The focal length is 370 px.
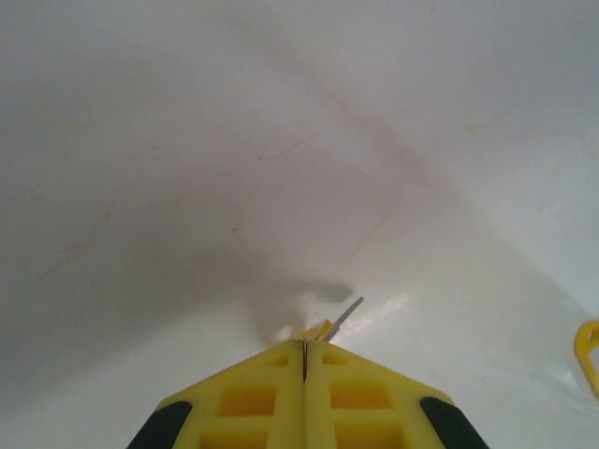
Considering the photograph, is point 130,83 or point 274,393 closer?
point 274,393

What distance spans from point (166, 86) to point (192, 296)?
2.83 inches

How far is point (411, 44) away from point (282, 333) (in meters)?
0.122

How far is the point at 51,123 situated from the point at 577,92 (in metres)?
0.212

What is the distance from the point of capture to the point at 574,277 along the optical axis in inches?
6.88

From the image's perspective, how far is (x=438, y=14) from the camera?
0.145m

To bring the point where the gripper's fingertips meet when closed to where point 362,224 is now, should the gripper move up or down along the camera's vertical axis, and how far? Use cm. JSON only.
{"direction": "up", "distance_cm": 3.5}

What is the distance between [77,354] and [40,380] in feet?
0.043

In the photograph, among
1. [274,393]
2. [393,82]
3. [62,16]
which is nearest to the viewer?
[274,393]

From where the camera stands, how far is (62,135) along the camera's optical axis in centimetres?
11.4

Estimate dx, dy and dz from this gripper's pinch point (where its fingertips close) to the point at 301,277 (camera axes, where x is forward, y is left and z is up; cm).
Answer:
(4.5, 0.1, 1.5)

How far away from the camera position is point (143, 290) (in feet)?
0.408

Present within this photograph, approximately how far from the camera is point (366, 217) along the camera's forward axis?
14.4 centimetres

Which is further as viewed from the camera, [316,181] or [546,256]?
[546,256]

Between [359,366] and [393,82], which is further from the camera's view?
[393,82]

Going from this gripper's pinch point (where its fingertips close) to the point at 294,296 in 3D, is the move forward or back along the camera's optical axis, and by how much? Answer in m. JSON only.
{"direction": "forward", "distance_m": 0.045}

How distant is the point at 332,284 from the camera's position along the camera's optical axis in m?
0.142

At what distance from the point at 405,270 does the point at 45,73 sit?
143mm

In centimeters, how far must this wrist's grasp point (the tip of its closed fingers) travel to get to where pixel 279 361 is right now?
1.5

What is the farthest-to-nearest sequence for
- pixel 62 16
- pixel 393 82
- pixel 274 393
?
pixel 393 82 → pixel 62 16 → pixel 274 393

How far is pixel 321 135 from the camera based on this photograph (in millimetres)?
136

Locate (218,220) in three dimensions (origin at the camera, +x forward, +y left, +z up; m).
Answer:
(0.129, 0.029, 0.001)

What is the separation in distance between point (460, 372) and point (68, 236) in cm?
16.4

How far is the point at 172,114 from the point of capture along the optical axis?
0.401 ft

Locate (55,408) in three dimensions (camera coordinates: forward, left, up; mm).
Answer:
(120, 81, -61)

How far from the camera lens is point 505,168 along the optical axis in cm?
15.9

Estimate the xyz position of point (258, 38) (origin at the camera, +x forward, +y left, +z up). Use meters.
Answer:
(0.127, 0.014, 0.065)
